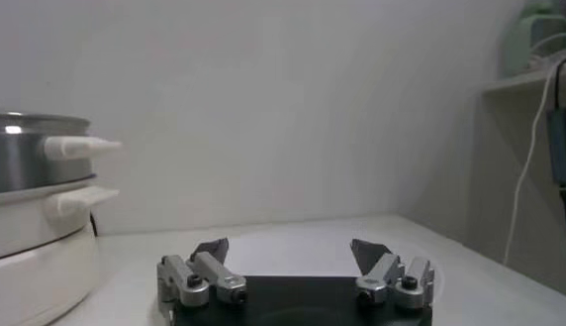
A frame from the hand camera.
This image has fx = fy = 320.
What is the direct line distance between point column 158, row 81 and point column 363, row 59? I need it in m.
About 0.446m, straight-line.
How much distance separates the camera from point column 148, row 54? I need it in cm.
Roughly 65.9cm.
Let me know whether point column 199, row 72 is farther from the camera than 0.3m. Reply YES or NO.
YES.
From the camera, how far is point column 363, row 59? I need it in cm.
73.0cm from the camera.
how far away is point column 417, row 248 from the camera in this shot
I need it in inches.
Somewhere near 21.2in.
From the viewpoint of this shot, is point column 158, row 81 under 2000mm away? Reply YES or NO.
YES.
